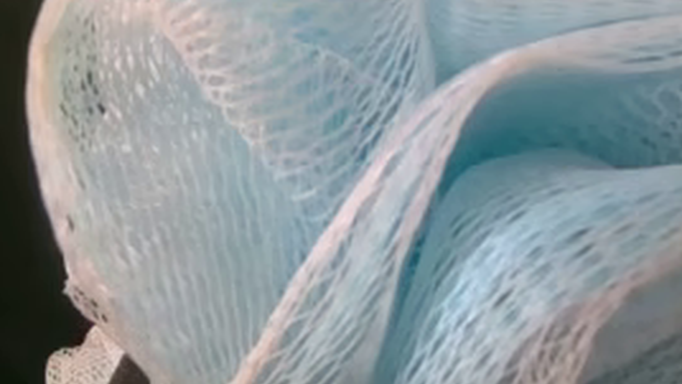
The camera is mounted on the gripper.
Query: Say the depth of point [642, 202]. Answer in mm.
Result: approximately 72 mm
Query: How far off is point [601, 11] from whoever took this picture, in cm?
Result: approximately 8.1 cm
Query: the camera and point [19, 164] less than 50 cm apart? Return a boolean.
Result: true
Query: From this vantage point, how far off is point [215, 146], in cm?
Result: approximately 8.4 cm
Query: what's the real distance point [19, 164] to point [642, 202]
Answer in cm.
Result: approximately 34.3 cm
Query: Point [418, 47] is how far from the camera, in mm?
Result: approximately 82 mm
